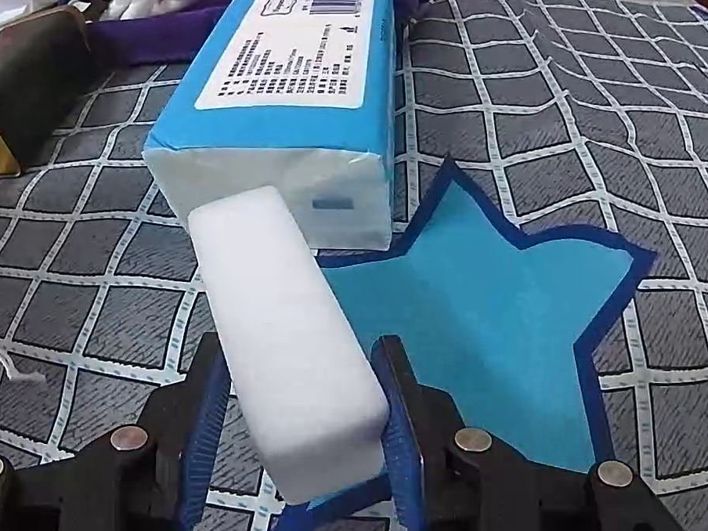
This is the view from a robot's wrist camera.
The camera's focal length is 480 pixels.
The white foam block located at <283, 318> doesn't move. Which way, right or left, does the blue star need to travel in the image to reach it? Left.
Assuming the blue tissue pack stays put, should the white foam block located at <283, 318> be carried down or up in the picture to reach it? Up.
Using the blue star as the anchor, say whether the blue tissue pack is right or left of it in the image. Left.
